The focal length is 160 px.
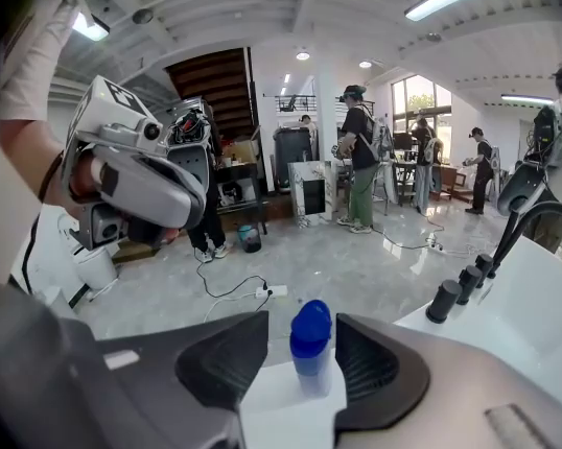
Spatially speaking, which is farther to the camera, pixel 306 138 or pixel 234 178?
pixel 306 138

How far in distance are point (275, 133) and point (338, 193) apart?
1423mm

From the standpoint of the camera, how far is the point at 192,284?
1325 mm

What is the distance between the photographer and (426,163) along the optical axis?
1.813m

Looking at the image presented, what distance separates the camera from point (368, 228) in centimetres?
172.0

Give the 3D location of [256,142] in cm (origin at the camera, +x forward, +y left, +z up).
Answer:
(234.5, 39.7, 126.7)

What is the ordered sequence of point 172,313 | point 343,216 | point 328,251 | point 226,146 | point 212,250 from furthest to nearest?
point 343,216 > point 226,146 > point 212,250 > point 328,251 > point 172,313

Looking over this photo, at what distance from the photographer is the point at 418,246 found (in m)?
1.278

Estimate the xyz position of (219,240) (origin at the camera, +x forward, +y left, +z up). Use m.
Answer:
(1.690, 0.668, -0.169)

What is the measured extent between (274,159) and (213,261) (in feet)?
5.978

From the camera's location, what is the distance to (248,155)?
1988mm

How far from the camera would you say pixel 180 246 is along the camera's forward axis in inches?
82.56

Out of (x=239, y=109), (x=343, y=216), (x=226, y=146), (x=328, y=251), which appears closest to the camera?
(x=328, y=251)

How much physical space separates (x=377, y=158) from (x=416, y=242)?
1.004 m

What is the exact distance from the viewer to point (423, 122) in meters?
1.678

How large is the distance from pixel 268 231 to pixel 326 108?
6.329ft

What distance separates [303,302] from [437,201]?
3.658 meters

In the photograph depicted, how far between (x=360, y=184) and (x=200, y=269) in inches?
74.15

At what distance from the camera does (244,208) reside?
6.536ft

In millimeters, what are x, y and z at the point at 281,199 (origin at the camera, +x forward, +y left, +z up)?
(2412, -5, 375)

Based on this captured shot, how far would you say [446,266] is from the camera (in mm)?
934

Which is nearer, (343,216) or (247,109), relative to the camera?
(343,216)

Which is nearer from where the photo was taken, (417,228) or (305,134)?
(417,228)
